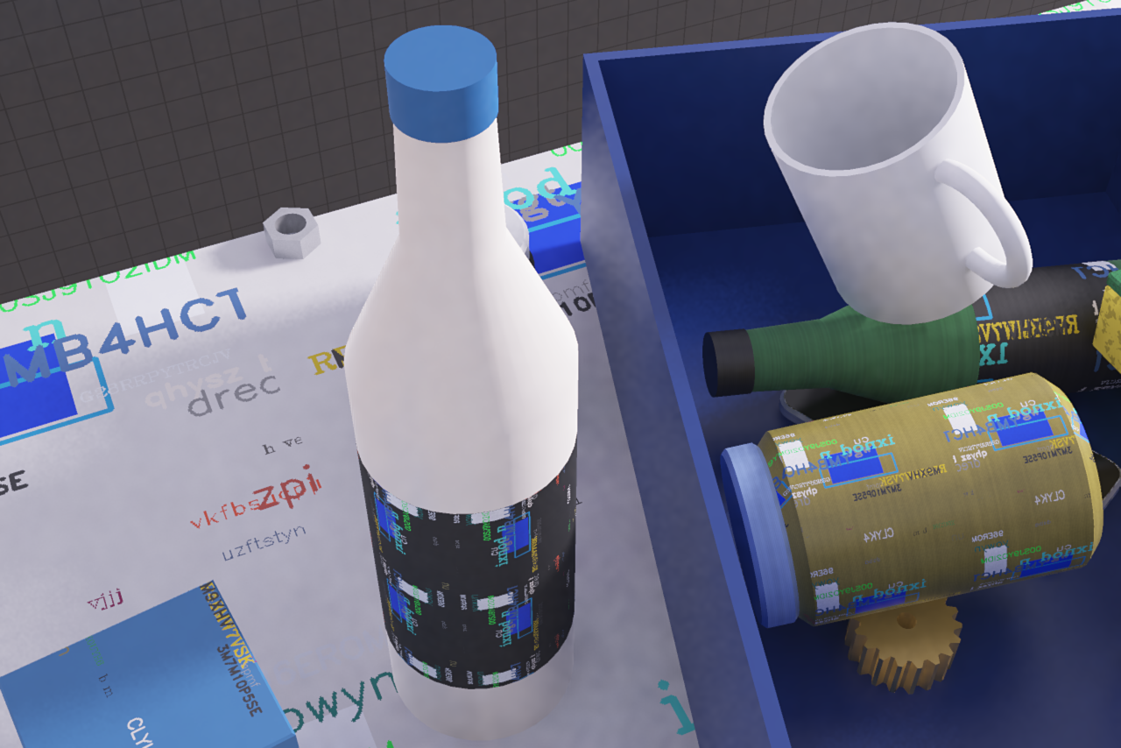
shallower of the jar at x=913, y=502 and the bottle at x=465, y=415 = The bottle
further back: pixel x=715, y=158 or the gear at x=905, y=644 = Pixel x=715, y=158
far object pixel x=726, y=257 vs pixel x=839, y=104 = Pixel x=726, y=257
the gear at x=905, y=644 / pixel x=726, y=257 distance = 10.1 in
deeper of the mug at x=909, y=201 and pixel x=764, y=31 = Pixel x=764, y=31
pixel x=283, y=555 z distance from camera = 25.5 in
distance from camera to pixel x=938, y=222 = 23.5 in
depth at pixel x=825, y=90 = 25.0 in
